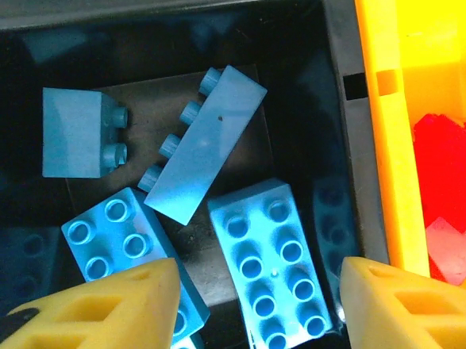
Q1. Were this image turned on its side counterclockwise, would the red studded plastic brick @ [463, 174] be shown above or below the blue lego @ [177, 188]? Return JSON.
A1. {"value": "above"}

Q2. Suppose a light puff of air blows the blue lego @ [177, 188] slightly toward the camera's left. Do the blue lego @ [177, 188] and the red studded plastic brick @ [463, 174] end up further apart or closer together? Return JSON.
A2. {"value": "further apart"}

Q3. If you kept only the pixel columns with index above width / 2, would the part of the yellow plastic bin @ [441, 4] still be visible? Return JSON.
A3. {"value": "yes"}

